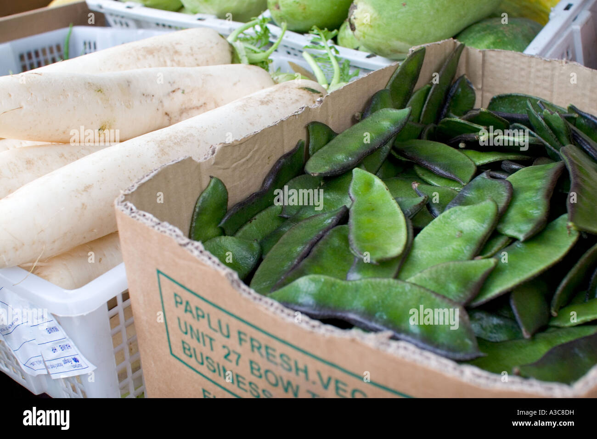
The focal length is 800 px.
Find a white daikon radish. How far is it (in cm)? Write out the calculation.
Position in the image: (153, 54)
Edges: (31, 70), (230, 45)
Size in the image = √((230 − 31)² + (70 − 45)²) = 201 px
True size ≈ 20.7 cm
Depth = focal length × true size / size in the image = 800 × 20.7 / 201 = 82.4 cm
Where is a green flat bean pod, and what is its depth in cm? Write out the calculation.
Position in the image: (386, 311)
Edges: (273, 292), (474, 335)
Size in the image = √((474 − 273)² + (335 − 292)²) = 206 px
True size ≈ 11.9 cm
Depth = focal length × true size / size in the image = 800 × 11.9 / 206 = 46.2 cm
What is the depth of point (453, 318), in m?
0.454
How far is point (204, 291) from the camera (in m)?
0.464
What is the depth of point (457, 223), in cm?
52.2
